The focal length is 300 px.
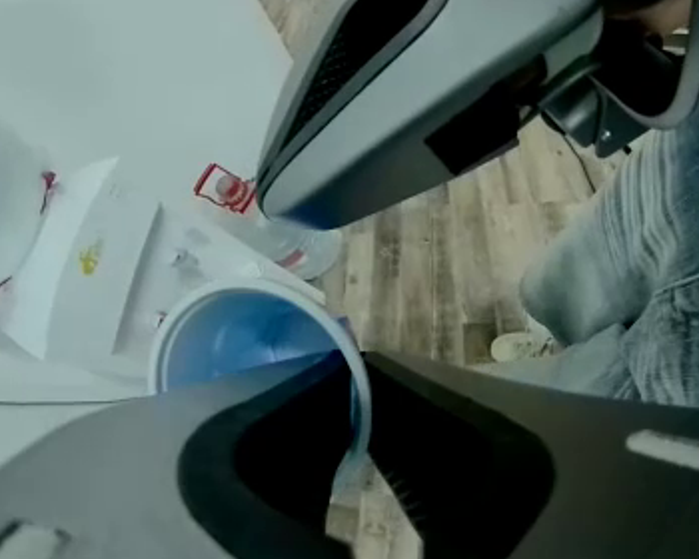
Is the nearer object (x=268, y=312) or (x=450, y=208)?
(x=268, y=312)

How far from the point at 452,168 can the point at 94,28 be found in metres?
0.895

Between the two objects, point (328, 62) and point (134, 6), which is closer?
point (328, 62)

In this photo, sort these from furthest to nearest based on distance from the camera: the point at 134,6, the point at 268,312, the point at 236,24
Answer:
the point at 236,24, the point at 134,6, the point at 268,312

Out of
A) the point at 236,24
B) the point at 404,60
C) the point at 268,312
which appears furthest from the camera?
the point at 236,24

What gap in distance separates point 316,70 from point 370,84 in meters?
0.026

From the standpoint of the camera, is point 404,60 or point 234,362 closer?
point 404,60

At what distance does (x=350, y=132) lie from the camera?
6.2cm

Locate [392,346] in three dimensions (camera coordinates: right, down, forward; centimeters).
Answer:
(13.7, 21.8, 98.4)

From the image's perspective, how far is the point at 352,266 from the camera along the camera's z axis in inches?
43.72

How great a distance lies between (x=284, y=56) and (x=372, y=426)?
1.713 metres

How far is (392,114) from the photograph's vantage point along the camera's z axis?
54 mm

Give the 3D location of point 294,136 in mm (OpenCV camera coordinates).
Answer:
(-16, -40, 79)

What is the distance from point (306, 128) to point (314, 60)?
23mm

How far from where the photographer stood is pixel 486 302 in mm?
922

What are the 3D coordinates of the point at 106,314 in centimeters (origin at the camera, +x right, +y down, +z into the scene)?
(-32.7, 6.3, 35.4)

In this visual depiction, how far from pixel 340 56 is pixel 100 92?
0.792 m

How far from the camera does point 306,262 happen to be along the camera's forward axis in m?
0.995

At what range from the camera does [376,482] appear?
2.949 feet

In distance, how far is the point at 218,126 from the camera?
895 mm

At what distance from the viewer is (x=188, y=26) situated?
68.1 cm

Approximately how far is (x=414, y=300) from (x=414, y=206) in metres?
0.357

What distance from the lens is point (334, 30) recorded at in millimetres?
66
